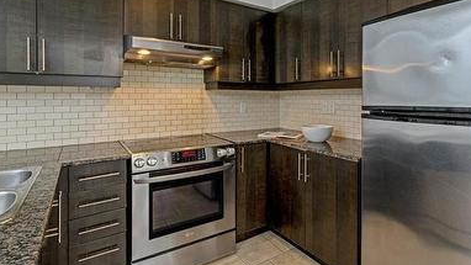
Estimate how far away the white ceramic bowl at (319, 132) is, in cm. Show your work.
Edges: (302, 132), (332, 132)
True span ~ 27.2 cm
Span in pixels = 332 - 302 = 30 px
Focal length ~ 280 px
Distance from the camera = focal length * true span / span in pixels = 280 * 27.2 / 30 = 253.9 cm
